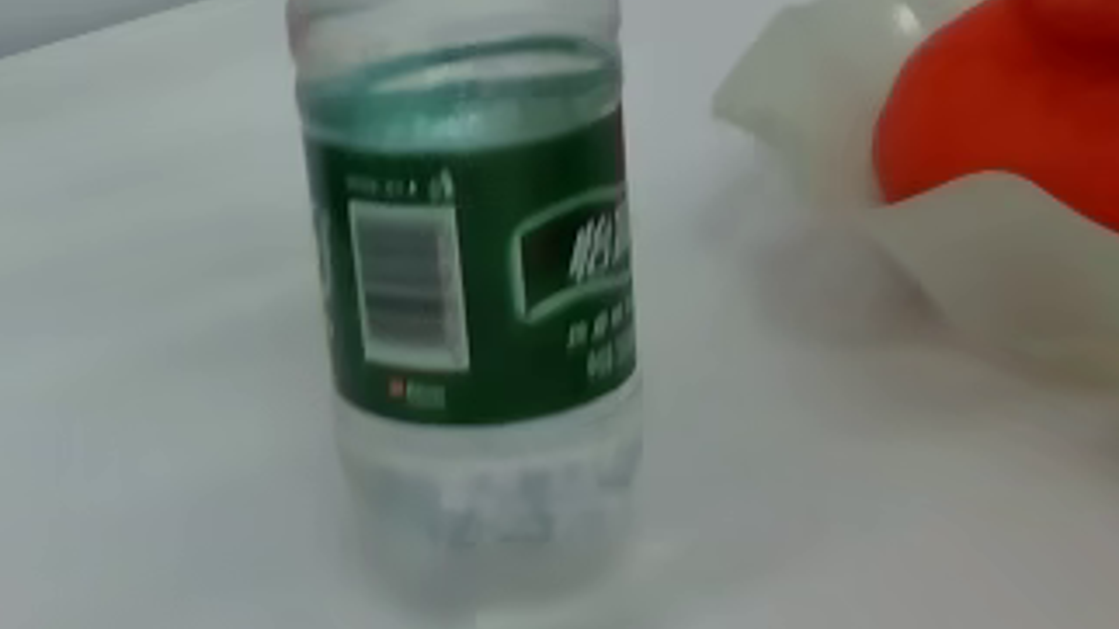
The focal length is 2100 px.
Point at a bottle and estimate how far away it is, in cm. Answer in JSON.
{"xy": [456, 64], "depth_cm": 37.3}
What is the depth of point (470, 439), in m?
0.398
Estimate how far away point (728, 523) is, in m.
0.448
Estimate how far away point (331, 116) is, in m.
0.387
